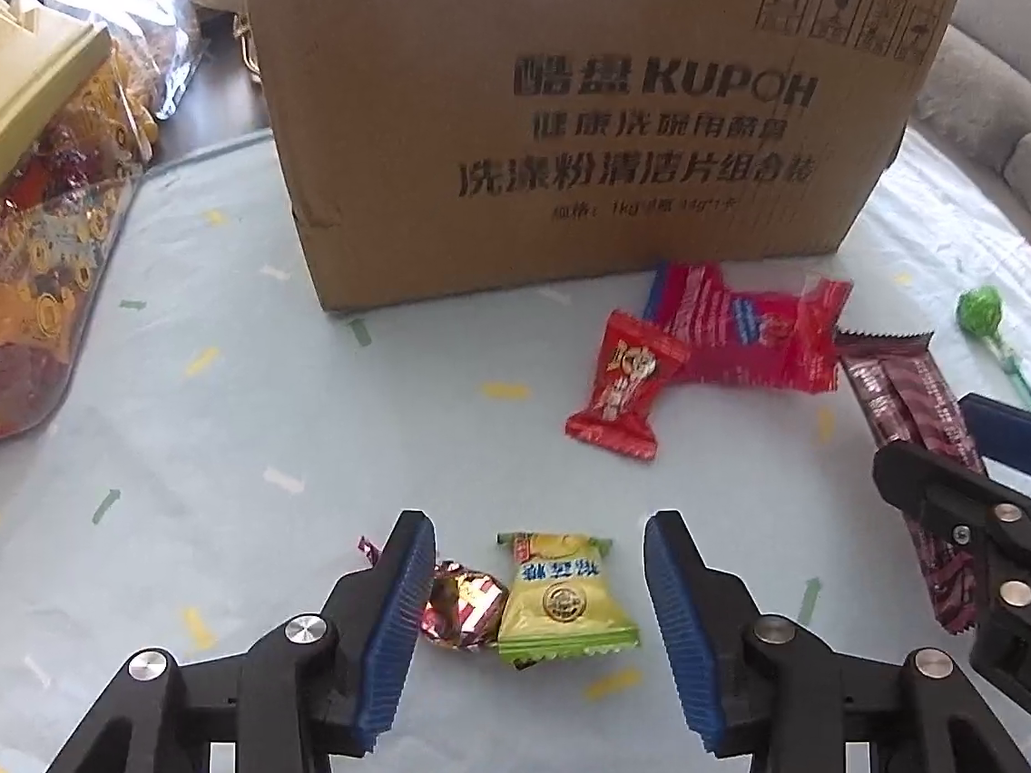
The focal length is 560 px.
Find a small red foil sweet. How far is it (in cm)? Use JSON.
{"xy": [638, 357], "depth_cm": 17.0}
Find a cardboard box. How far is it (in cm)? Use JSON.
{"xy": [568, 71], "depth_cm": 13.6}
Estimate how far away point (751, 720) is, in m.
0.062
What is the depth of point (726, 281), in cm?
21.9
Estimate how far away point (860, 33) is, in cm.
13.4
